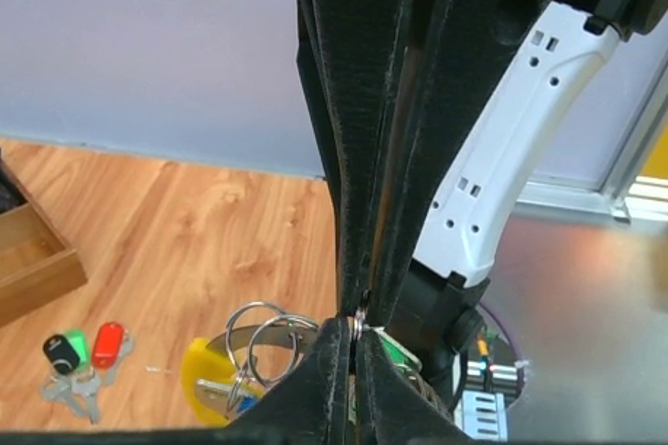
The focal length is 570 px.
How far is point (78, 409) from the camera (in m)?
0.487
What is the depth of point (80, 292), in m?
0.568
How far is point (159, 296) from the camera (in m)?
0.575
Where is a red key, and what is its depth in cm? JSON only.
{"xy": [110, 334], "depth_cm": 53.3}
